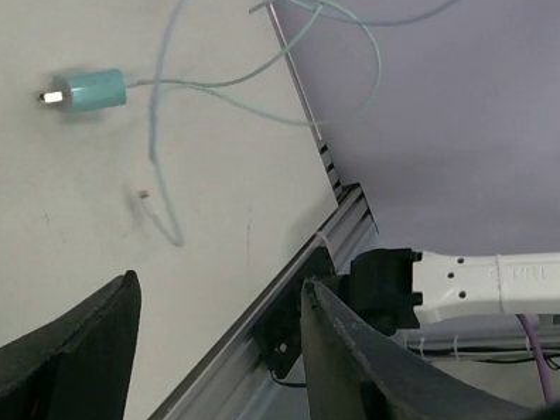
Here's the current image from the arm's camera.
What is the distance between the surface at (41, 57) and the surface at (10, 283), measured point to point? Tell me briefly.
178mm
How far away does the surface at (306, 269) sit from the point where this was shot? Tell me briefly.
685mm from the camera.
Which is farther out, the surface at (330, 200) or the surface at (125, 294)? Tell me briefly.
The surface at (330, 200), I'd say.
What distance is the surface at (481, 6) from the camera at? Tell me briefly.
I'd estimate 728mm.
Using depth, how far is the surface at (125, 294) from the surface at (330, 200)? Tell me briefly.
About 688mm apart.
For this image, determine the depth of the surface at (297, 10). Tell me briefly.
Depth: 825mm.
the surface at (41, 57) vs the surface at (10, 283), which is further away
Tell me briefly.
The surface at (41, 57) lies farther out.
